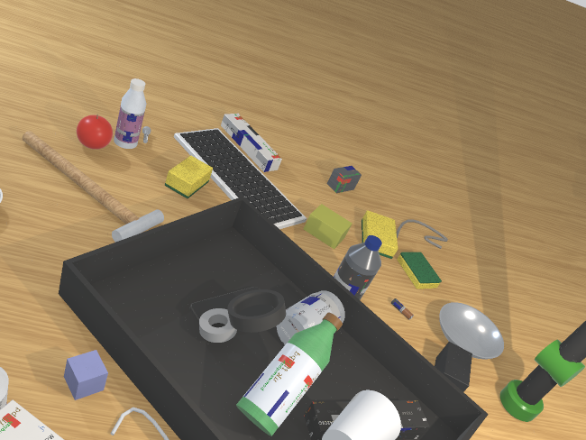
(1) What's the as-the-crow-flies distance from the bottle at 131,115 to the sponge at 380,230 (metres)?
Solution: They're about 0.61 m apart.
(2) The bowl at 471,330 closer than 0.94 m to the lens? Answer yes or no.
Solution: no
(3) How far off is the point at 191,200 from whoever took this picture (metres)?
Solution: 1.24 m or so.
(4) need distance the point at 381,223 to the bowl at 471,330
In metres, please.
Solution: About 0.31 m apart.
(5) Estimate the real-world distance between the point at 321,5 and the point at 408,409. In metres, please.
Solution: Roughly 2.09 m in a straight line.
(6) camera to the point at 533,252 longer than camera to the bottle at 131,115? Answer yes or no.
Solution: yes
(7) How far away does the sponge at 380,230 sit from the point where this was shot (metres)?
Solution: The camera is 1.35 m from the sponge at 380,230.
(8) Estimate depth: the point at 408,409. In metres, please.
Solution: Somewhere near 0.96 m.
